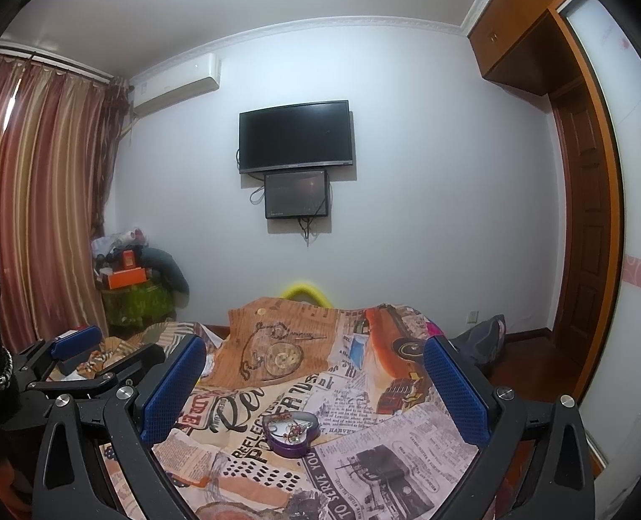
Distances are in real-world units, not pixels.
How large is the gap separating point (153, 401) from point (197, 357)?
0.122 feet

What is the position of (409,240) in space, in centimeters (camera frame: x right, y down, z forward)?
(56.9, -12.7, 158.7)

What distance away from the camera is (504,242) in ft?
4.93

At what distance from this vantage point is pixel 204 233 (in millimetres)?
1731

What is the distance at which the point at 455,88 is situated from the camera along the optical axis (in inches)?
53.82

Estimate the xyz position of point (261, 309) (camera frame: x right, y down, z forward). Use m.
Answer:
(-0.218, 0.182, 0.934)

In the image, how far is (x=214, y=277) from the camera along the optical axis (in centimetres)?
177.2

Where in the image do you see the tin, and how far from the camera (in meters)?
[292, 433], 0.373 meters

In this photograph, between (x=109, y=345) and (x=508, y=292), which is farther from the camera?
(x=508, y=292)

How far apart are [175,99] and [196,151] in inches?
23.21

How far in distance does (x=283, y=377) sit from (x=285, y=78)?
181.9cm

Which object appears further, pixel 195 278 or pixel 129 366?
pixel 195 278

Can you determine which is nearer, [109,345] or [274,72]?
[109,345]

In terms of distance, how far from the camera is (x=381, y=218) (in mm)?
1587

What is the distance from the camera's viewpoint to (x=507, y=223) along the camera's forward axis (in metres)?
1.48

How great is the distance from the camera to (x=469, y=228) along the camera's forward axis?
1.52 m

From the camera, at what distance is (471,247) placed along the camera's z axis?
60.69 inches

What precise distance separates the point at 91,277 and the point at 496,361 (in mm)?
2967
